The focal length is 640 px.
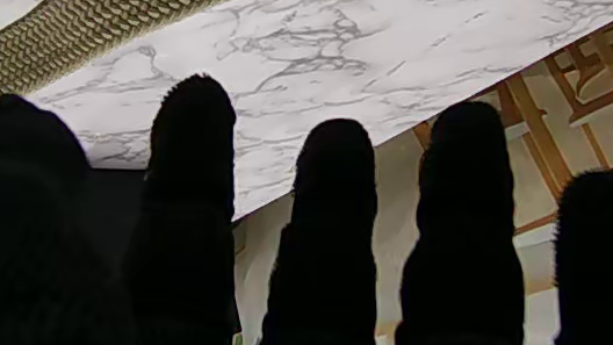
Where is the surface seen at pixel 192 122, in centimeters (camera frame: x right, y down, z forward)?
(-2.3, -1.0, 12.5)

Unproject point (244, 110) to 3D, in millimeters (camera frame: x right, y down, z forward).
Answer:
(-46, -46, 468)

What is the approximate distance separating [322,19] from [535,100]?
41.1 cm

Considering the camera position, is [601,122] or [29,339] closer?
[29,339]

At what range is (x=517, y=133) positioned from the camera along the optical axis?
70.1cm

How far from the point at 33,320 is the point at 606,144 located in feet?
2.22

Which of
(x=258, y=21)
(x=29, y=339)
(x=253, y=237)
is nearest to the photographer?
(x=29, y=339)

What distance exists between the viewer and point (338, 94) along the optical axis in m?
0.48

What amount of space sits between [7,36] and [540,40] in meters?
0.37

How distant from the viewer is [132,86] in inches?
14.94

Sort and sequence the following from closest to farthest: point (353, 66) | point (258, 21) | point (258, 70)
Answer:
point (258, 21) < point (258, 70) < point (353, 66)

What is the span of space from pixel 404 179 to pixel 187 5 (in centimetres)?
55.6

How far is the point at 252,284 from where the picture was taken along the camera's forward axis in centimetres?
93.8

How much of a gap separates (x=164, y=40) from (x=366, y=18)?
0.12 meters

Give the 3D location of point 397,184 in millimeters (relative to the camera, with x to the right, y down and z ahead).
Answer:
(113, 12, 796)

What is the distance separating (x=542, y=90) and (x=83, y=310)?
0.69m

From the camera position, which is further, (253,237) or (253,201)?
(253,237)

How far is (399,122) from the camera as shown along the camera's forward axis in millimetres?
597

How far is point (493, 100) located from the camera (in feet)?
2.35

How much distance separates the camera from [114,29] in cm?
27.3

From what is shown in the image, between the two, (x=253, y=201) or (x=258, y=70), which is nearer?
(x=258, y=70)

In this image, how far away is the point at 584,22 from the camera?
0.47 meters

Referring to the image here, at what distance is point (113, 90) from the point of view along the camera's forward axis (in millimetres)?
376
